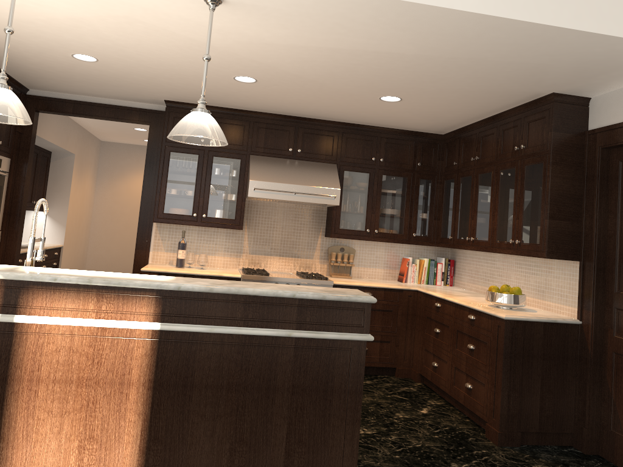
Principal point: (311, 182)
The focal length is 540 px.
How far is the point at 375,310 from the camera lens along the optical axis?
5440 millimetres

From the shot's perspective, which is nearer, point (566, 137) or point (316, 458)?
point (316, 458)

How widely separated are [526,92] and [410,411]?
2704mm

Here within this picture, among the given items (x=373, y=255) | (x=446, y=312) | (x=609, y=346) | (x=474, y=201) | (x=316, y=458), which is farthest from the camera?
(x=373, y=255)

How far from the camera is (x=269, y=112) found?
223 inches

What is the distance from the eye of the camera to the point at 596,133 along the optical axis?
4.01 meters

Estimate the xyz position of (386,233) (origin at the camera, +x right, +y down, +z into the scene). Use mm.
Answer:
(808, 554, 5824)

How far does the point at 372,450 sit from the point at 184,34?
118 inches

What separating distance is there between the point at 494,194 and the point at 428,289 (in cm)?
125

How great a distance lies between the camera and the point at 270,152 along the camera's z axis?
223 inches

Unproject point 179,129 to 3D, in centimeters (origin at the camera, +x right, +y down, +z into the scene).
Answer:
(-67, -27, 272)

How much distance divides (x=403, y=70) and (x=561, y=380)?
8.31ft

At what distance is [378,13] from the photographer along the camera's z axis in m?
2.90

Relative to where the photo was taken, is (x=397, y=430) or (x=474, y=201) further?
(x=474, y=201)

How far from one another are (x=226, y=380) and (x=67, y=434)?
0.72m

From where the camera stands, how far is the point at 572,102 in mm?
4109

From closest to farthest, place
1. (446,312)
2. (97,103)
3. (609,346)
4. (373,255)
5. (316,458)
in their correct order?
(316,458), (609,346), (446,312), (97,103), (373,255)

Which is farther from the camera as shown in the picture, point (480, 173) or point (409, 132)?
point (409, 132)

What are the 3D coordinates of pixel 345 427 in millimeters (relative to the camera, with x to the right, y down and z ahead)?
(163, 1181, 2593)

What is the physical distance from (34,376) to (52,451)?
339mm

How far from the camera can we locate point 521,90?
410 cm

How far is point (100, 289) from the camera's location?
2.44m

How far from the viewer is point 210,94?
16.7 ft
